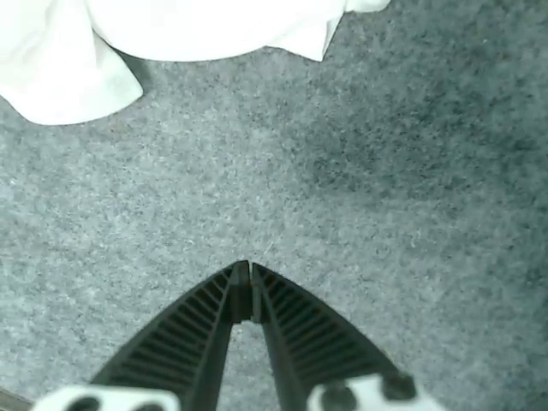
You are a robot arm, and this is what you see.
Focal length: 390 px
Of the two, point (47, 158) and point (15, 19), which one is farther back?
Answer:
Between point (15, 19) and point (47, 158), the one that lies farther from the camera is point (47, 158).
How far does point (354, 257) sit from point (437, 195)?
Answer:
Measured point to point, point (437, 195) and point (354, 257) are 4.6 centimetres apart.
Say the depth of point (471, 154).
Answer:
From the lens, point (471, 154) is about 16.7 centimetres away.
